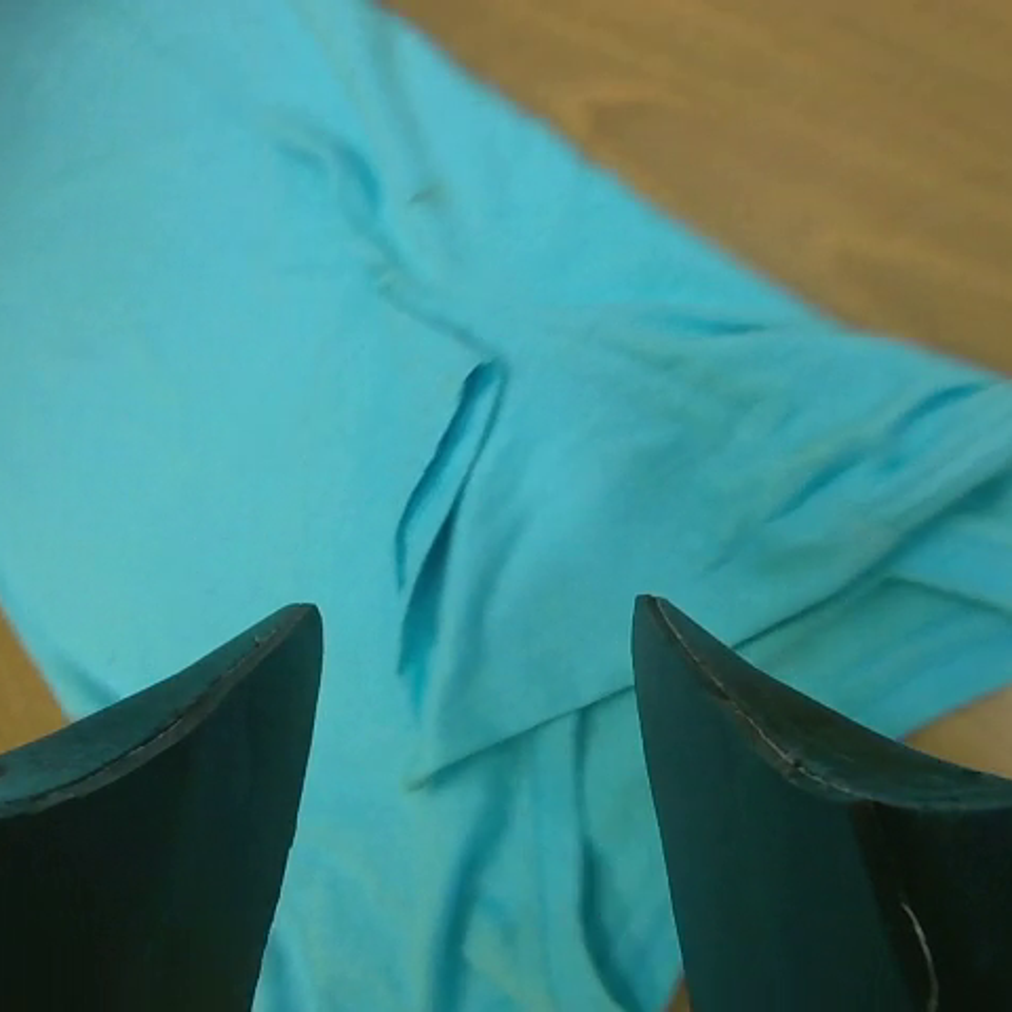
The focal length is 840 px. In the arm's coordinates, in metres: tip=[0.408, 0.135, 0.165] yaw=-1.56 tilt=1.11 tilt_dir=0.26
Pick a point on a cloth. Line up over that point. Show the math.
Cloth: pixel (230, 315)
Spot straight below the gripper: (675, 635)
Error right in the picture ≈ -0.191 m
Error up in the picture ≈ 0.145 m
Picture right, in the arm's axes = (cos(yaw), sin(yaw)) = (cos(-1.56), sin(-1.56)) = (0.011, -1.000)
Picture up, in the arm's axes = (-sin(yaw), cos(yaw)) = (1.000, 0.011)
Move = error right × picture right + error up × picture up = -0.191 × (0.011, -1.000) + 0.145 × (1.000, 0.011) = (0.143, 0.193) m
Target = tip + move = (0.408, 0.135) + (0.143, 0.193) = (0.551, 0.328) m
Distance to move = √(0.143² + 0.193²) = 0.240 m
Lined up already (within 0.02 m)? 0.240 ≥ 0.02, so no
